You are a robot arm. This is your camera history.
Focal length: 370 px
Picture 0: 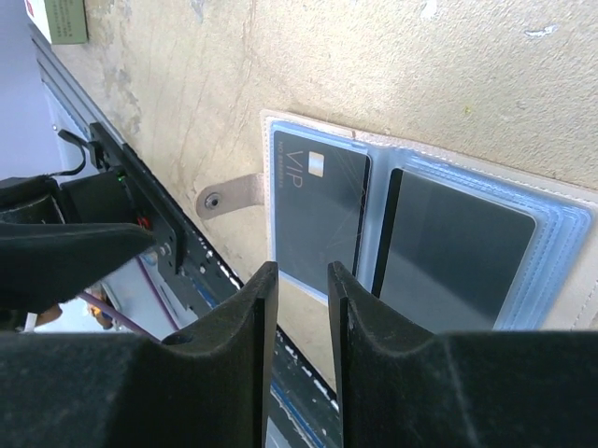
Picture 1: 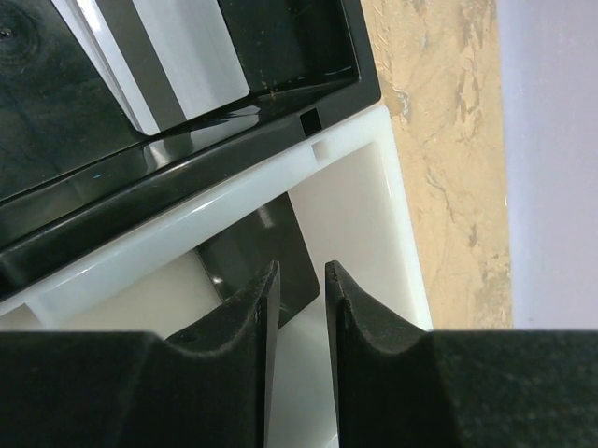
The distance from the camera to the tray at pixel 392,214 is 5.8 inches.
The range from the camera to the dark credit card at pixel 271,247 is 7.6 inches.
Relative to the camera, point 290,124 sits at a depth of 4.3 inches.
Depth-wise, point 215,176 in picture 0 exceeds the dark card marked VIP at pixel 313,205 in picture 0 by 3.4 inches.
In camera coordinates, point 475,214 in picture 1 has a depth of 13.5 inches.
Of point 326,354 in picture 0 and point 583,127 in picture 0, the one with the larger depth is point 326,354 in picture 0.
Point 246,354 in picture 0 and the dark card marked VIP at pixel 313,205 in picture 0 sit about 4.9 inches from each other.
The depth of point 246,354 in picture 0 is 2.7 inches.
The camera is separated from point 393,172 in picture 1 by 5.5 inches.
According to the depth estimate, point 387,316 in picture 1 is 3.5 inches from the camera.
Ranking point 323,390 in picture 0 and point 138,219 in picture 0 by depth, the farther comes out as point 138,219 in picture 0.
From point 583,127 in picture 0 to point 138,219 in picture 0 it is 15.3 inches.
